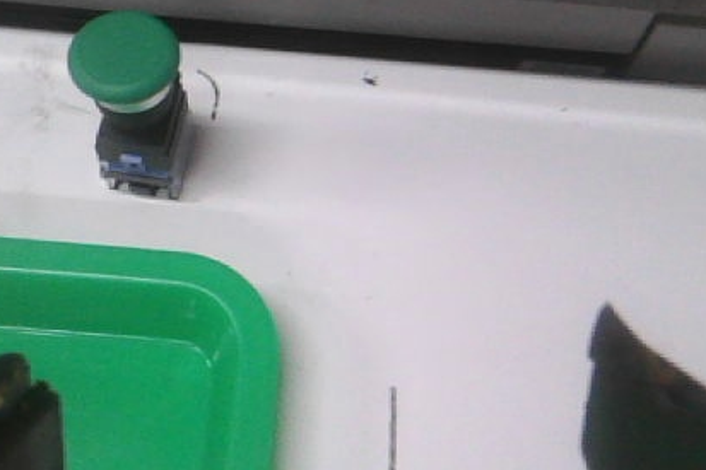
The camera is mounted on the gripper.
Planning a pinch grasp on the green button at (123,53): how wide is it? It's about 3.6 cm across.
